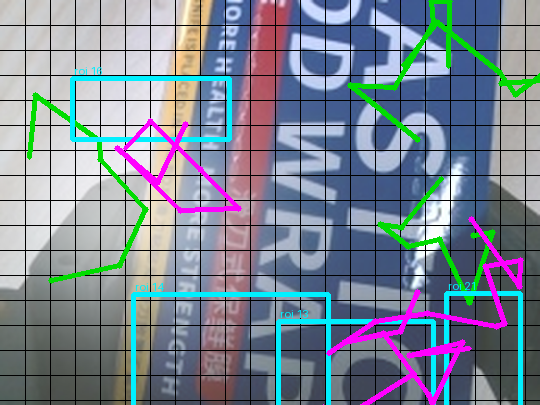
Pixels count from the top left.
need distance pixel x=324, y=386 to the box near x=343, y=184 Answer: about 2.9 cm
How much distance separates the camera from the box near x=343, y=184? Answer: about 7.8 cm
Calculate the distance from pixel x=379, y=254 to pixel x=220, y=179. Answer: about 2.6 cm
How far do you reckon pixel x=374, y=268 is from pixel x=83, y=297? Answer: about 4.1 cm
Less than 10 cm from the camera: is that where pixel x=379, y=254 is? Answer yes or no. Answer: yes
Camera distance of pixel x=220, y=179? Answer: about 7.7 cm
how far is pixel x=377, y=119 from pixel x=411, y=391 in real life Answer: about 4.0 cm
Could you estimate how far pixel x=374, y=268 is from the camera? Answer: about 7.8 cm
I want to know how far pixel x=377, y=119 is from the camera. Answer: about 7.9 cm
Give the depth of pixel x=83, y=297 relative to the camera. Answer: about 6.9 cm
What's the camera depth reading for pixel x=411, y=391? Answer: about 7.8 cm
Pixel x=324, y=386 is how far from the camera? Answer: about 7.6 cm
